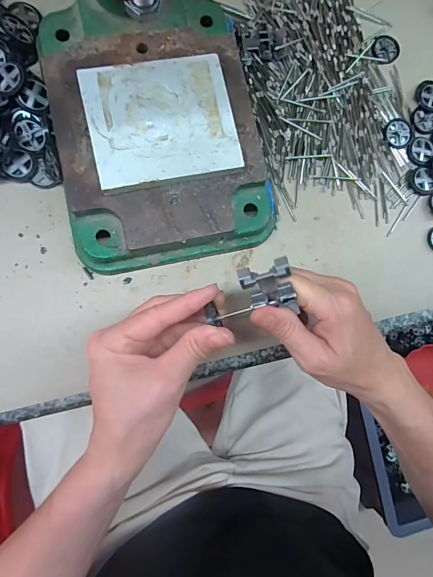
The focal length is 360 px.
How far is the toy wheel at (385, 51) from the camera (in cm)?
36.0
